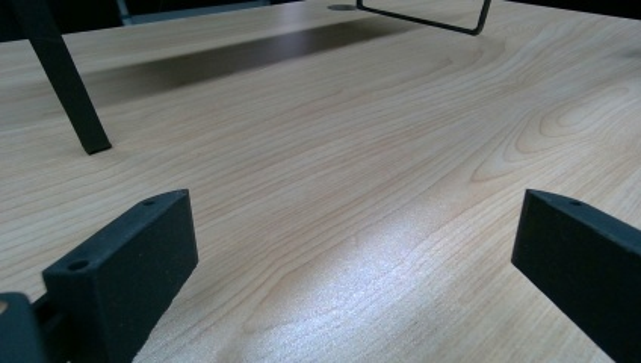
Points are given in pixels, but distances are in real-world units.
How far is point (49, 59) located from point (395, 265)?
0.259m

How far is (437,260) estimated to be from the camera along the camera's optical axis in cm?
18.2

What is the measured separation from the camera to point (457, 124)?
0.984 feet

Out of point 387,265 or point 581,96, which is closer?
point 387,265

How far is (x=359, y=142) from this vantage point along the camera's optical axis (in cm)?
27.5

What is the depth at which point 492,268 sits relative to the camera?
178mm

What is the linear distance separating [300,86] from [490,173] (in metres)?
0.216

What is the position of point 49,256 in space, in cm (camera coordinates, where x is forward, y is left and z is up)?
(18.3, 15.3, -4.2)

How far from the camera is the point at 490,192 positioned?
0.227m

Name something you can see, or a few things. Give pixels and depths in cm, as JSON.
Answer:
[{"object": "rack leg", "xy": [64, 80], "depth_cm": 22.8}]

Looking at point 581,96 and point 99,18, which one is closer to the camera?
point 581,96

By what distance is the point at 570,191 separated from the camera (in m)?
0.228

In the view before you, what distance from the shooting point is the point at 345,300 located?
163mm

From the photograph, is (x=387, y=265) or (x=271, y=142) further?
(x=271, y=142)

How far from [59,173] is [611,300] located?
31.0 centimetres

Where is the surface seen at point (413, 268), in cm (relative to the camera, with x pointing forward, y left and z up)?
(17.8, -5.0, -4.7)

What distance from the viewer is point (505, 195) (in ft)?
0.735

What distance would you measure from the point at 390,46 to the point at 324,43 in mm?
98
